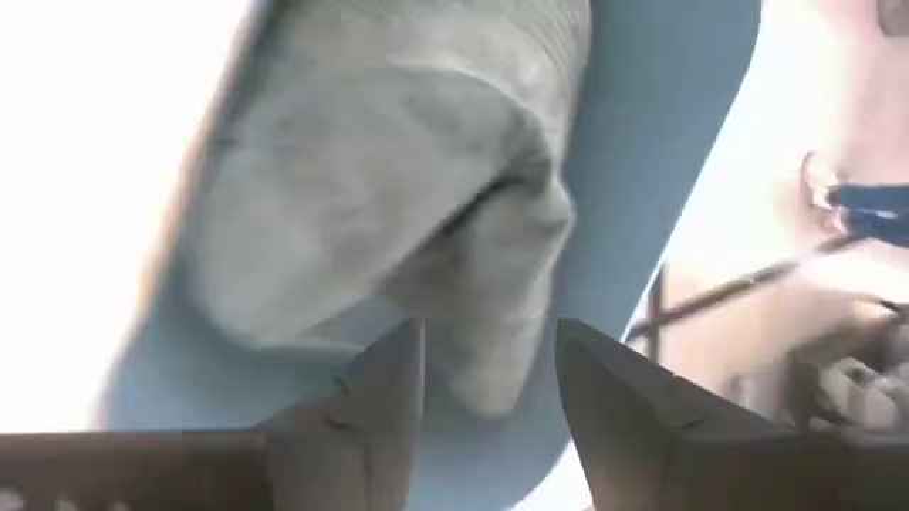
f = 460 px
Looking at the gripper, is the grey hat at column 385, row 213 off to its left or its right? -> left
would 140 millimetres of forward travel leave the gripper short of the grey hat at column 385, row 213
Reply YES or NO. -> NO
